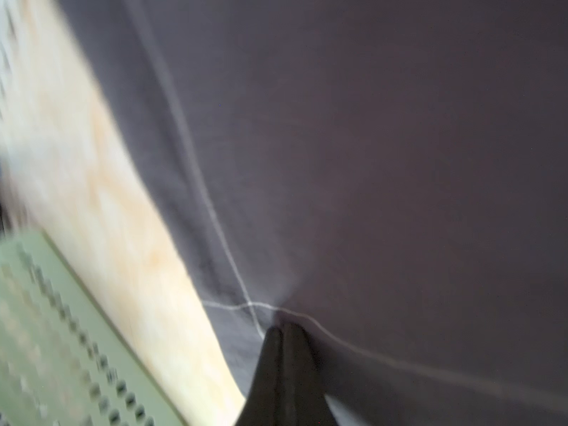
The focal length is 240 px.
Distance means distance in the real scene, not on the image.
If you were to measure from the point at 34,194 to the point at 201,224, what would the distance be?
192 millimetres

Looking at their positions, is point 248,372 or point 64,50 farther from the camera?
point 248,372

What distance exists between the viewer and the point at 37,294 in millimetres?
231

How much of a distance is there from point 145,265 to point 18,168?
0.149 m

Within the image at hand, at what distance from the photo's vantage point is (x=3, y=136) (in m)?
0.177

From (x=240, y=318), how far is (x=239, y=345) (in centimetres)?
2.0

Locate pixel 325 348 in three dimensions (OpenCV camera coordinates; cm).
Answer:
(1.6, 4.8, 9.2)

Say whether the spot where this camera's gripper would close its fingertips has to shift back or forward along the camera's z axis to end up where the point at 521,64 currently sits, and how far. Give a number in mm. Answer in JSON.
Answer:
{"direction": "back", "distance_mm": 53}

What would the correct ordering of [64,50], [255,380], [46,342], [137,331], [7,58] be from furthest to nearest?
[46,342] → [137,331] → [7,58] → [64,50] → [255,380]

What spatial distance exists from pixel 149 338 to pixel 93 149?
0.467 feet

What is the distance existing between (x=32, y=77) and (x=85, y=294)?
0.191 m

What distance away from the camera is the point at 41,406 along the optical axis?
0.215 metres

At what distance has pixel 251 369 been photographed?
129 millimetres

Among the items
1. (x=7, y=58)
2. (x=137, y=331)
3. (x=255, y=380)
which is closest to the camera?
(x=255, y=380)

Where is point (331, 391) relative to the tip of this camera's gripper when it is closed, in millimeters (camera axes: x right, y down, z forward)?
(20, 17, 1)

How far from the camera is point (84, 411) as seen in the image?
220 millimetres

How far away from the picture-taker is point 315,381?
6.6 cm

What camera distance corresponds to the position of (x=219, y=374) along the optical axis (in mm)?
152

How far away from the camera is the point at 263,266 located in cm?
9.4

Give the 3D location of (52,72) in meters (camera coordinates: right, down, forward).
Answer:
(-0.112, -0.063, 0.112)

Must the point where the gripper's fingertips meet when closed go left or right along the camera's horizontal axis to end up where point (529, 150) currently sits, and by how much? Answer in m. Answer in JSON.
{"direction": "right", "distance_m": 0.048}

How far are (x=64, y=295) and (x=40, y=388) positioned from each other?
7.8 centimetres

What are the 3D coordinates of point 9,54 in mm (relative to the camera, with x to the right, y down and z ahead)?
(-149, -80, 126)

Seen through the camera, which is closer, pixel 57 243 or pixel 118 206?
pixel 118 206

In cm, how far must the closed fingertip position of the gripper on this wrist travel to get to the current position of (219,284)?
3.9

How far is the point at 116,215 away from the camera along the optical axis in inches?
5.35

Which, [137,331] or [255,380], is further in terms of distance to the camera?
[137,331]
